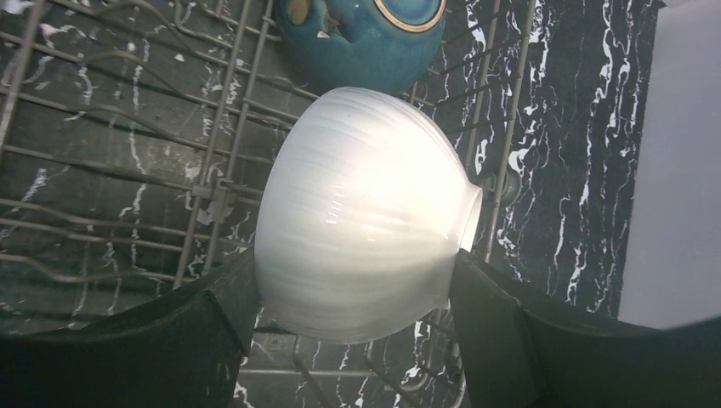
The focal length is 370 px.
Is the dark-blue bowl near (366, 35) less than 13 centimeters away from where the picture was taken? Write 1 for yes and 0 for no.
0
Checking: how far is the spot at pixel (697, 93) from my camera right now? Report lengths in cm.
48.0 centimeters
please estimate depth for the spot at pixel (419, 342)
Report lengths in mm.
337 millimeters
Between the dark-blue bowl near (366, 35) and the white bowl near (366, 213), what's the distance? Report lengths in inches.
5.9 inches
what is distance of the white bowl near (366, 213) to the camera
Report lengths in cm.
11.8 centimeters
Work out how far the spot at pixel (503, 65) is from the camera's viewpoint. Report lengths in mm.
373 millimeters
